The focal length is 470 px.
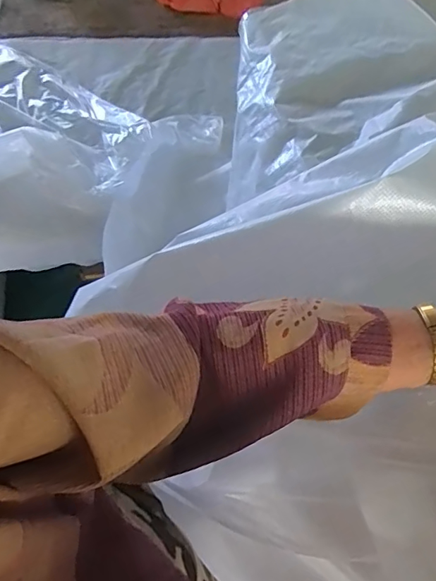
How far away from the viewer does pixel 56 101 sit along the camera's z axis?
101.9 centimetres

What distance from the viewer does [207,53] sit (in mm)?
1077

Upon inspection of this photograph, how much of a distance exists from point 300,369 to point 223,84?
35.65 inches

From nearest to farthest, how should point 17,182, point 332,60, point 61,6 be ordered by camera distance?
point 332,60 → point 17,182 → point 61,6

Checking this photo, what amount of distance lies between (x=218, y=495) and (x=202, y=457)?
7.8cm

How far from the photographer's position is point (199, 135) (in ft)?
3.062

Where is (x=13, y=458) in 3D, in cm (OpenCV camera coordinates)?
(-10.3, 8.6, 24.8)

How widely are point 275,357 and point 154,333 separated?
77mm

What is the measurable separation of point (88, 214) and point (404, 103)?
1.842ft

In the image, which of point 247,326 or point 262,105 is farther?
point 262,105

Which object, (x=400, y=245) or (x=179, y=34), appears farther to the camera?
(x=179, y=34)

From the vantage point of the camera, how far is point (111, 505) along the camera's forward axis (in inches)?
13.27

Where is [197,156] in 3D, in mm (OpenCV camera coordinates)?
(-35, -251, 888)

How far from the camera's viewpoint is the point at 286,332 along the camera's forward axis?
0.298 m

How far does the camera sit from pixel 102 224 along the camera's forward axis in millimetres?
859

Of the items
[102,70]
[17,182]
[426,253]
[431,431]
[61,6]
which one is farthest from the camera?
[61,6]

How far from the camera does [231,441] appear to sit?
0.297 metres

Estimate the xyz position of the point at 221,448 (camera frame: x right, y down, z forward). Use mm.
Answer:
(4, 101, 298)

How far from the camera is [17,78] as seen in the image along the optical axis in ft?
3.453

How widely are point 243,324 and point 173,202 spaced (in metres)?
0.614

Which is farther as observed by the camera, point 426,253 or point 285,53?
point 285,53

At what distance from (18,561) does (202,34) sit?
1.162 m

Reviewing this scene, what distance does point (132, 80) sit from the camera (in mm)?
1065
